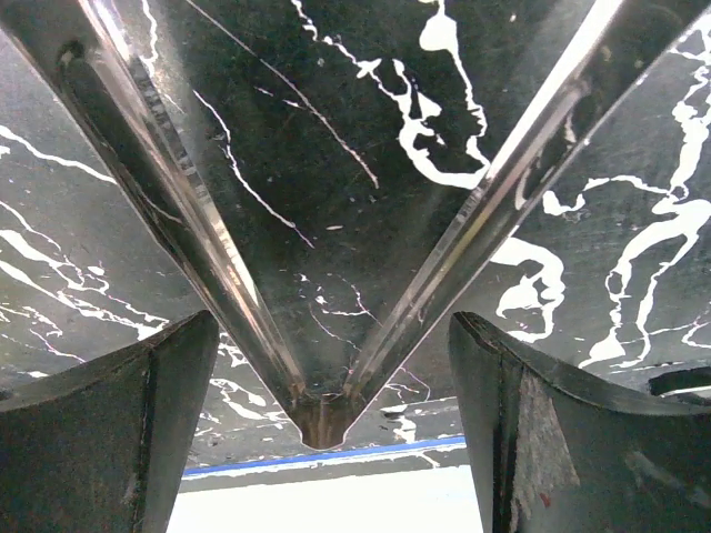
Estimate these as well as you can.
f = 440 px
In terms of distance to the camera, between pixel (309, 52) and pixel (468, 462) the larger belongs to pixel (468, 462).
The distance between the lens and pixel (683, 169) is 0.109 m.
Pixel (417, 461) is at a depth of 0.305 m.
